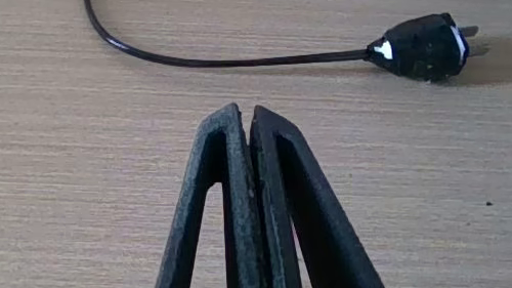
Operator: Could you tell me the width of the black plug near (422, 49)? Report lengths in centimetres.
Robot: Roughly 3.4 cm.
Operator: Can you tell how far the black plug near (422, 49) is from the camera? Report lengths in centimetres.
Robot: Roughly 34.0 cm from the viewpoint.
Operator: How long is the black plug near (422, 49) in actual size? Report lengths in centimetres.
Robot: 4.9 cm end to end.
